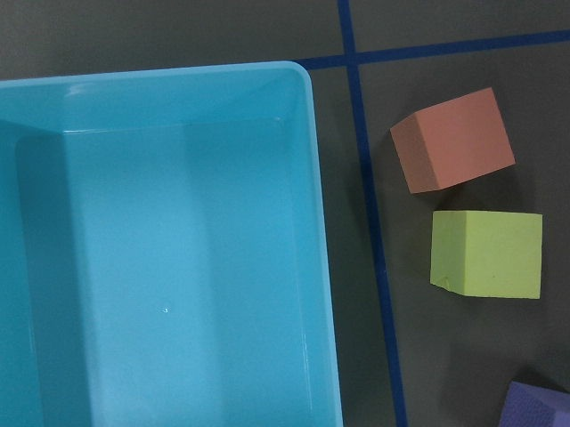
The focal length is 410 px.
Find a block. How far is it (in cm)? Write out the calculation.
Location: (451, 142)
Edges: (439, 104), (464, 180)
Size in pixels = √((464 − 439)² + (180 − 104)²) = 80 px
Physical size ≈ 6.0 cm
Distance = focal length × physical size ÷ size in pixels = 410 × 6.0 ÷ 80 = 30.8 cm
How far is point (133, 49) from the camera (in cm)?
34.8
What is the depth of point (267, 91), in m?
0.295
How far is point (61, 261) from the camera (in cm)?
34.2
